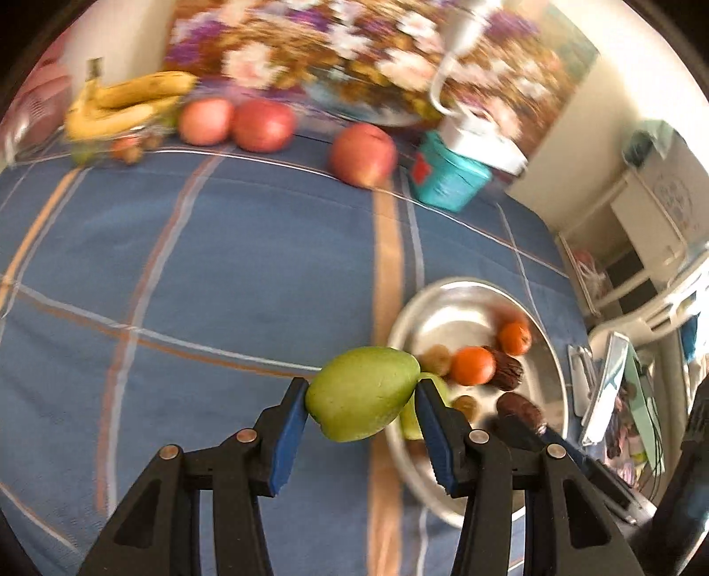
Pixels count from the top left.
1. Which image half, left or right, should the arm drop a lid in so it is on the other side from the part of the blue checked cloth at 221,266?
Right
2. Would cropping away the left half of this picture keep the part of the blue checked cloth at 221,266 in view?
No
